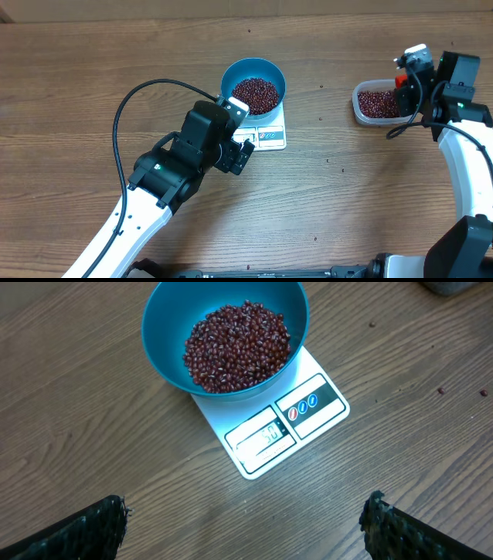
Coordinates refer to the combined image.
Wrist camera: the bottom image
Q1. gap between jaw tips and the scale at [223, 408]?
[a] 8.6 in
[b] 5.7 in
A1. [a]

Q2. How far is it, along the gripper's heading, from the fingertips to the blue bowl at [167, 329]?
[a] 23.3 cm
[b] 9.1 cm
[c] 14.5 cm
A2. [a]

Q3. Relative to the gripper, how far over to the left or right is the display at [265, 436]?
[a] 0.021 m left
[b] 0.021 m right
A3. [b]

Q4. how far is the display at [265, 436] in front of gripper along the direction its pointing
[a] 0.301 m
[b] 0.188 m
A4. [b]

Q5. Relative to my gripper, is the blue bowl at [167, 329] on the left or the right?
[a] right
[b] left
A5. [b]

